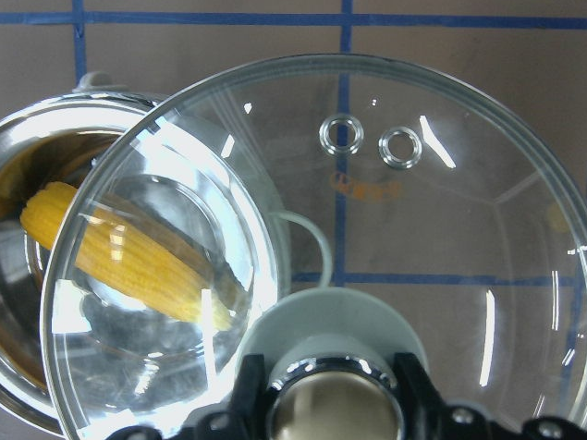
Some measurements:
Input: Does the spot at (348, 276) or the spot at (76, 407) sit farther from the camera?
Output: spot at (348, 276)
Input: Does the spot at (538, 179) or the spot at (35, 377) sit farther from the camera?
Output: spot at (35, 377)
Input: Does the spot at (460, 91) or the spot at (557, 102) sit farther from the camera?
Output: spot at (557, 102)
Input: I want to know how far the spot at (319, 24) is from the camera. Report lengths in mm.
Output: 387
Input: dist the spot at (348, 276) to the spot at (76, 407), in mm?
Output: 277
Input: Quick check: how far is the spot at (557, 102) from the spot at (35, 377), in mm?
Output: 507
